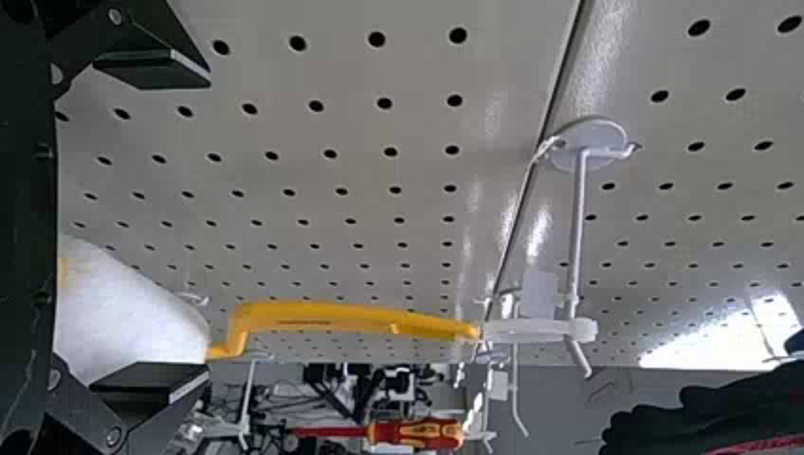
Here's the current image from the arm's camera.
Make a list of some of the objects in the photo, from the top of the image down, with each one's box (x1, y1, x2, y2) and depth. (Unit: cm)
- white perforated pegboard: [59, 0, 804, 368]; 19.7 cm
- white metal hook: [176, 292, 210, 307]; 35.0 cm
- red and yellow screwdriver: [294, 417, 465, 449]; 42.4 cm

